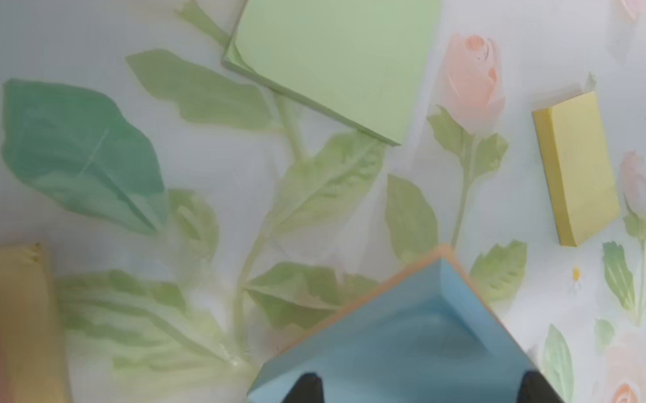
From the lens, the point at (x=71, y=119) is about 15.0 cm away.
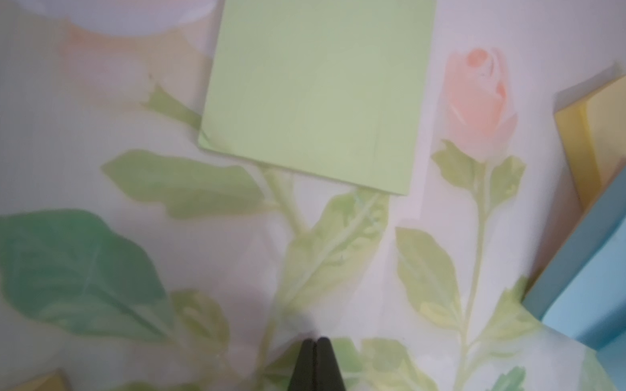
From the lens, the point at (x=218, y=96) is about 9.3 cm away.
